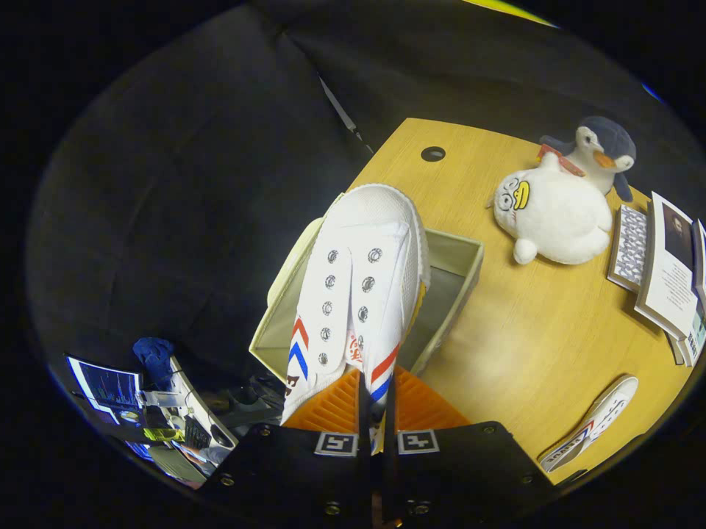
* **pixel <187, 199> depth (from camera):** 58.8 centimetres
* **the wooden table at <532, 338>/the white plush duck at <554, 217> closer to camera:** the white plush duck
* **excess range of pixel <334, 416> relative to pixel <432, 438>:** 2.5 centimetres
